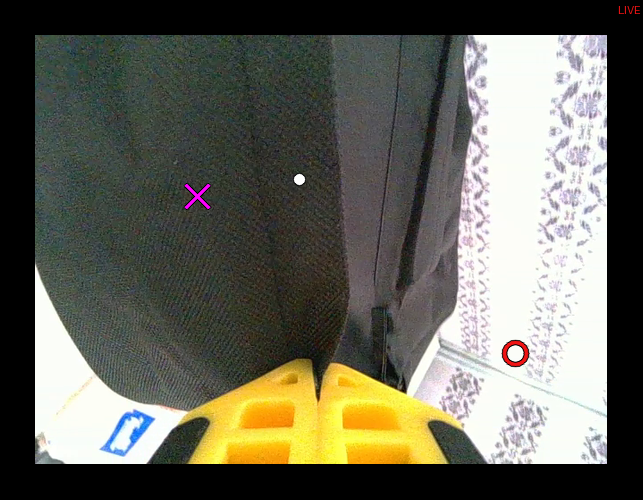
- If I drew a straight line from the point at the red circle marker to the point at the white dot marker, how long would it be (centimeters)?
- 82.5 centimetres.
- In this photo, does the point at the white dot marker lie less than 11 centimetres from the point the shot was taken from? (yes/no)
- Yes.
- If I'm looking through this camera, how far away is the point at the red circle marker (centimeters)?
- 74.7 centimetres.
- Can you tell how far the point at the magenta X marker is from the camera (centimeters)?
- 9.9 centimetres.
